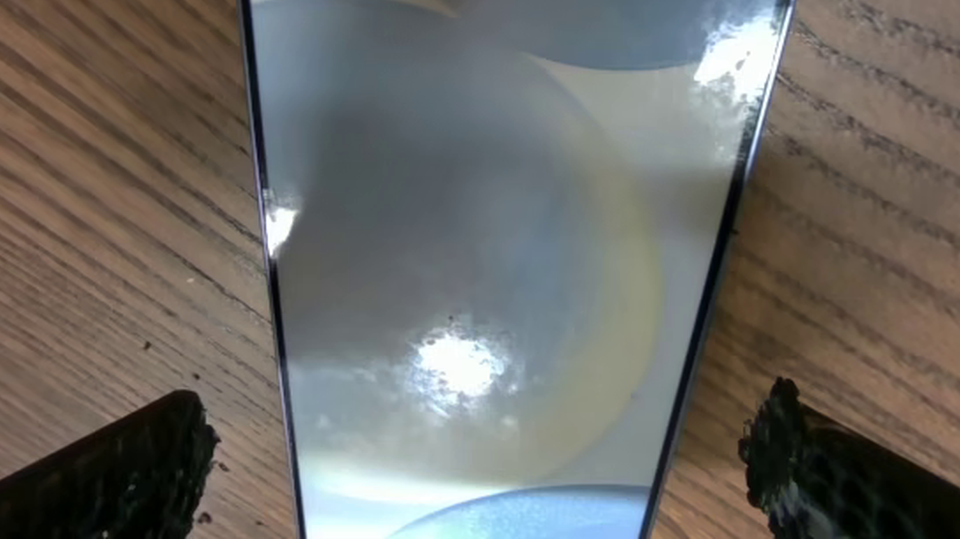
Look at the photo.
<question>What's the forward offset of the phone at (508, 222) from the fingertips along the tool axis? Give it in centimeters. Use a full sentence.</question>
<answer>Moving straight along its axis, the tool tip reaches the level of the phone at (508, 222) after 1 centimeter.</answer>
